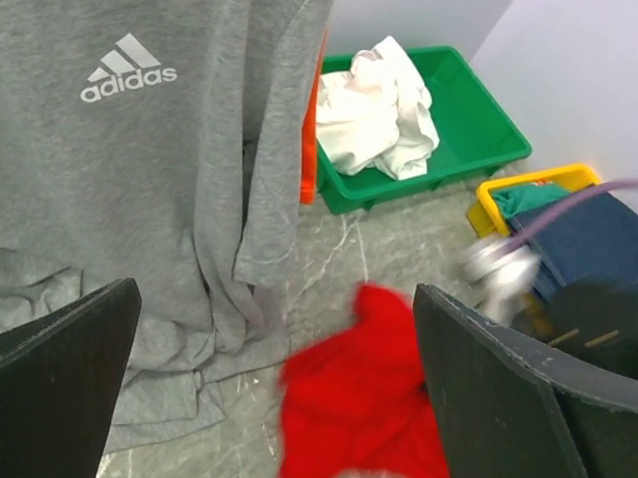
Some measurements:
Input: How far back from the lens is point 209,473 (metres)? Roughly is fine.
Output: Depth: 0.46 meters.
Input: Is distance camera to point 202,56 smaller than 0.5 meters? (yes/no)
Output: yes
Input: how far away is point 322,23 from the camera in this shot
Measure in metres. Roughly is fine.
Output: Close to 0.25 meters.
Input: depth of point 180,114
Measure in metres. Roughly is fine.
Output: Roughly 0.30 meters.
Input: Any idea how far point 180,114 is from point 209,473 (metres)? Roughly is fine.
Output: I'd say 0.35 meters.
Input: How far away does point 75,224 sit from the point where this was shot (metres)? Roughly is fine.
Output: Roughly 0.33 meters from the viewpoint.
